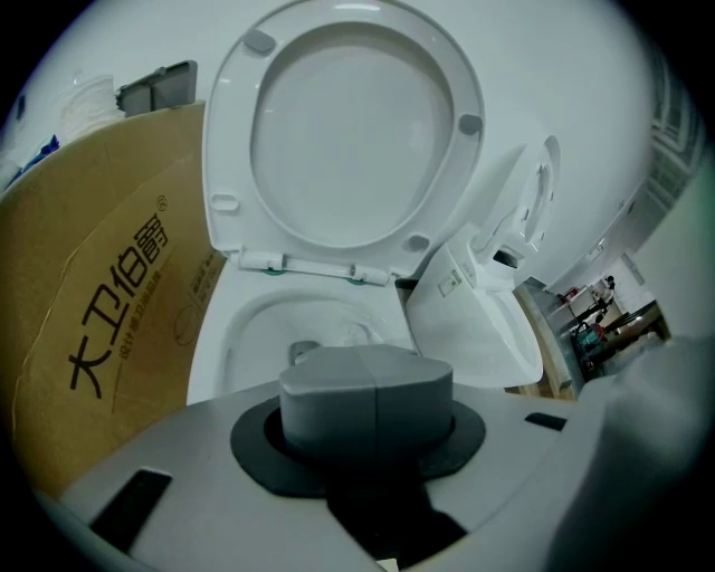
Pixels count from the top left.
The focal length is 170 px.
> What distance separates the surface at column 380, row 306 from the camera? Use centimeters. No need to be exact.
~34 centimeters
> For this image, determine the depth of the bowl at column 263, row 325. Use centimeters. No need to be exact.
~31 centimeters
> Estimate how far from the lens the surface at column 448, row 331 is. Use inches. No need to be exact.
~23 inches
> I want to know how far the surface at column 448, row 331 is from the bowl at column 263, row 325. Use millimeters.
~618 millimeters
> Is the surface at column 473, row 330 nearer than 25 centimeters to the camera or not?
No
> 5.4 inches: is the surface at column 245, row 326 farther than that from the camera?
Yes
